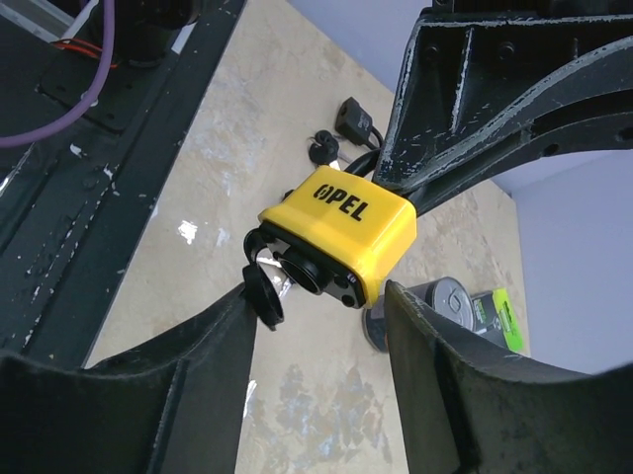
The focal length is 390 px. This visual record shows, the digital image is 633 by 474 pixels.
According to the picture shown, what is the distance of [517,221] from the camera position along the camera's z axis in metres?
0.87

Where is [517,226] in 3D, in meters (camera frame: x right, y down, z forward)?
(0.431, -0.037, 0.862)

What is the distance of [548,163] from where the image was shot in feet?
2.70

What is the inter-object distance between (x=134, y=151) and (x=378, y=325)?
31.5 centimetres

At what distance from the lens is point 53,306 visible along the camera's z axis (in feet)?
0.94

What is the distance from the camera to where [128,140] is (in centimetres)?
35.7

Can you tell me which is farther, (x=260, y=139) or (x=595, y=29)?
(x=260, y=139)

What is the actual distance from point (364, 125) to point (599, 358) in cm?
54.7

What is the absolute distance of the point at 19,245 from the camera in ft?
0.92

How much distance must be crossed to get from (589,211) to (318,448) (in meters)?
0.69

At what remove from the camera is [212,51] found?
0.46 meters

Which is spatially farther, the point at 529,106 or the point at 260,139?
the point at 260,139

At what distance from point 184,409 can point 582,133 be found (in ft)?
0.59

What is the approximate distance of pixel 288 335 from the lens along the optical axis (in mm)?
406

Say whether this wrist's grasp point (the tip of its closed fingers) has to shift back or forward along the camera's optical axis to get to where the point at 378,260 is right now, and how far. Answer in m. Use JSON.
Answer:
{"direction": "back", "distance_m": 0.030}

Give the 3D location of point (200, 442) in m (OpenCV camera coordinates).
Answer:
(-0.027, 0.043, 0.083)

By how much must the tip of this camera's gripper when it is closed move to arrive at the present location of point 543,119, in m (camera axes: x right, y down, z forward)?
(0.091, -0.068, 0.008)

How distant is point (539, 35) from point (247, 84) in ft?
1.28

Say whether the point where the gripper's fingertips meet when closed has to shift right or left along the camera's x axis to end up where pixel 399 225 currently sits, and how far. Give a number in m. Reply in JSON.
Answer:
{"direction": "right", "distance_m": 0.025}

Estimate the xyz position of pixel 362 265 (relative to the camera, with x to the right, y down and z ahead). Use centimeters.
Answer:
(1.1, 0.7, 11.6)

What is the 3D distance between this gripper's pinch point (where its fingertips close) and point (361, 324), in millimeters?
339

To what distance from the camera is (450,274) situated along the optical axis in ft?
2.07

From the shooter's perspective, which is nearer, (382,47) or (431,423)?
(431,423)

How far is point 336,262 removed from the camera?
121 millimetres

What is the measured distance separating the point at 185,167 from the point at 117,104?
81 mm

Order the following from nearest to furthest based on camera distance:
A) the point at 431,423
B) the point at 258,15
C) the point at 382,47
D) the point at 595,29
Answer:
the point at 431,423 → the point at 595,29 → the point at 258,15 → the point at 382,47

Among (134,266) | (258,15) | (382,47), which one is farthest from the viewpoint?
(382,47)
